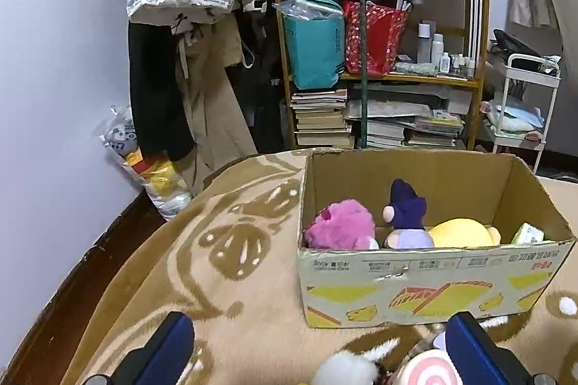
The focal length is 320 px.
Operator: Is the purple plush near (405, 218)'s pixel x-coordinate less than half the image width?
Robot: No.
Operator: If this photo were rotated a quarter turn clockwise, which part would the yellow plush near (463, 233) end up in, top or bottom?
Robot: Bottom.
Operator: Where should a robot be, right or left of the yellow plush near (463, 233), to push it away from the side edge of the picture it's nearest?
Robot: Right.
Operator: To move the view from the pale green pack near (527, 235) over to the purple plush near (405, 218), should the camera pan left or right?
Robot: Left.
